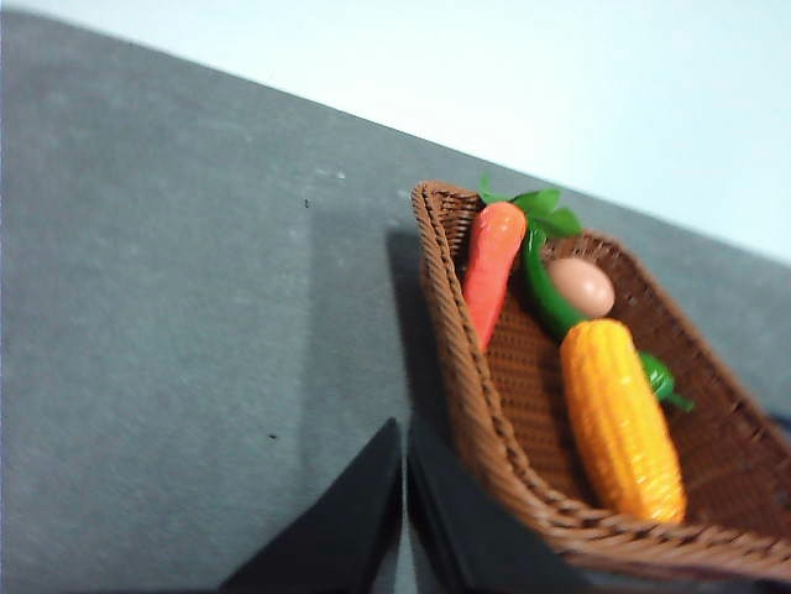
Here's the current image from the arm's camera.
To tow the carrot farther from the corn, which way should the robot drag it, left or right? left
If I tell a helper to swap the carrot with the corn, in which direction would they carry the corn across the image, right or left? left
